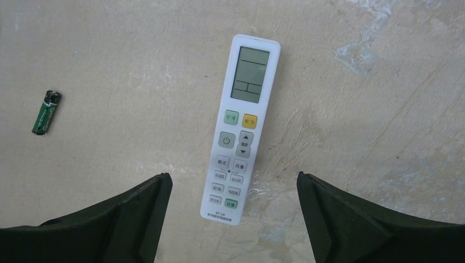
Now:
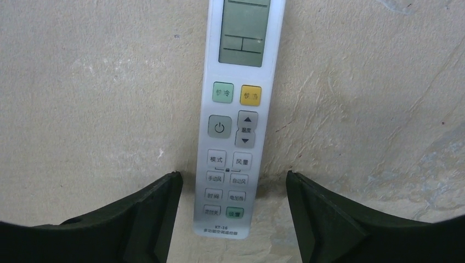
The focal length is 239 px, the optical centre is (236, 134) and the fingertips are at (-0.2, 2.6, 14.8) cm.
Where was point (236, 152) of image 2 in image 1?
[236, 158]
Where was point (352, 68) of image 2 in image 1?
[327, 109]
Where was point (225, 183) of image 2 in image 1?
[226, 180]
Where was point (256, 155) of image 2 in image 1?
[250, 163]
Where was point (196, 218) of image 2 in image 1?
[203, 204]
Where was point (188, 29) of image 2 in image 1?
[214, 72]
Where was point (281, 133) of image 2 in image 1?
[272, 151]
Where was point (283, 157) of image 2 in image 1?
[272, 168]
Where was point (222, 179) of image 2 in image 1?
[224, 177]
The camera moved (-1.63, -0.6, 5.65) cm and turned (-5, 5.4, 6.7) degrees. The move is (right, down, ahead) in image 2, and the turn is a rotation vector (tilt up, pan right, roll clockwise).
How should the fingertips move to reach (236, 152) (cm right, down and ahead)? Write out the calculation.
Same point in image 1: (236, 158)
Lens distortion: small
Without the rotation = (236, 158) rotated by (5, -5.4, -6.7) degrees = (215, 138)
Shift in x = 215 - 236 = -21 px
Pixels from centre = 215 - 236 = -21 px
Depth = (focal length × move right - pixels from centre × move ahead) / shift = (239 × (-1.63) - (-21) × 5.65) / (-21) = (-389.57 - (-118.65)) / (-21) = -270.92 / (-21) = 12.9 cm
Right of the camera = (x - centre x) × depth / focal length = (236 - 236) × 12.9 / 239 = 0.0 cm
Down from the camera = (y - centre y) × depth / focal length = (152 - 134) × 12.9 / 239 = 1.0 cm
Offset = (right, down, depth) - fingertips = (0.0, 1.0, 12.9) - (-0.2, 2.6, 14.8) = (0.2, -1.6, -1.9) cm
Between the fingers? no
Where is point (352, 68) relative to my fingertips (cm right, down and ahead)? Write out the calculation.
Same point in image 1: (327, 109)
Lens distortion: small
Without the rotation = (327, 109) rotated by (5, -5.4, -6.7) degrees = (299, 80)
Shift in x = 299 - 352 = -53 px
Pixels from centre = 299 - 236 = 63 px
Depth = (focal length × move right - pixels from centre × move ahead) / shift = (239 × (-1.63) - 63 × 5.65) / (-53) = (-389.57 - 355.95) / (-53) = -745.52 / (-53) = 14.1 cm
Right of the camera = (x - centre x) × depth / focal length = (352 - 236) × 14.1 / 239 = 6.8 cm
Down from the camera = (y - centre y) × depth / focal length = (68 - 134) × 14.1 / 239 = -3.9 cm
Offset = (right, down, depth) - fingertips = (6.8, -3.9, 14.1) - (-0.2, 2.6, 14.8) = (7.0, -6.5, -0.7) cm
Between the fingers? no
